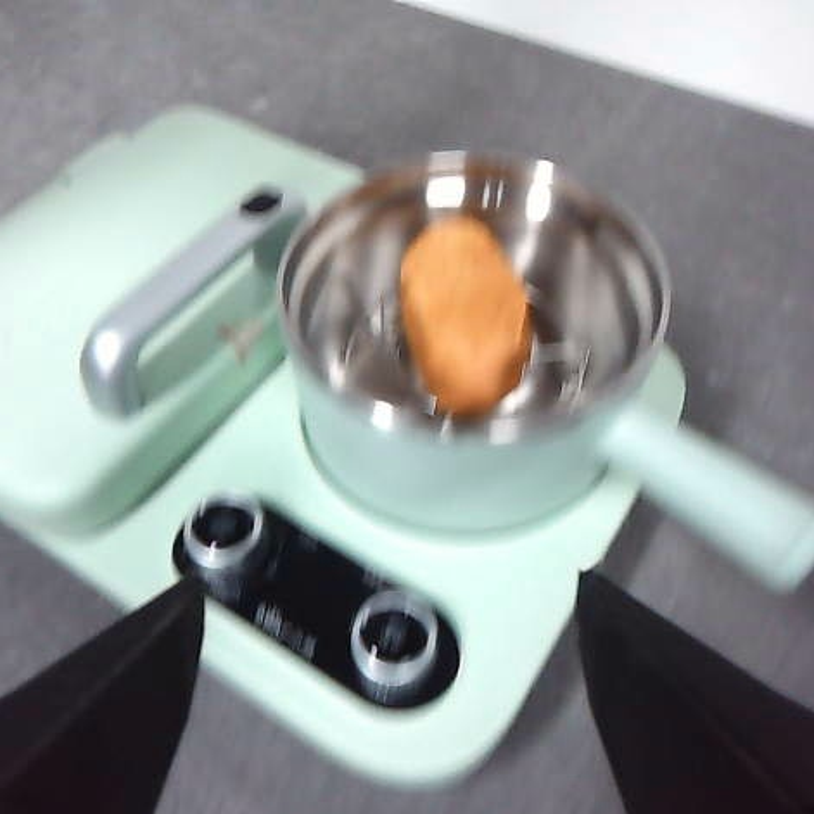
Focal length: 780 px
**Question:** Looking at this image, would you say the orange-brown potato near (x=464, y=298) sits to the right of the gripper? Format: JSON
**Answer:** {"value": true}

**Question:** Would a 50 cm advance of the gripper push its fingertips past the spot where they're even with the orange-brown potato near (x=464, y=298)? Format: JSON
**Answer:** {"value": true}

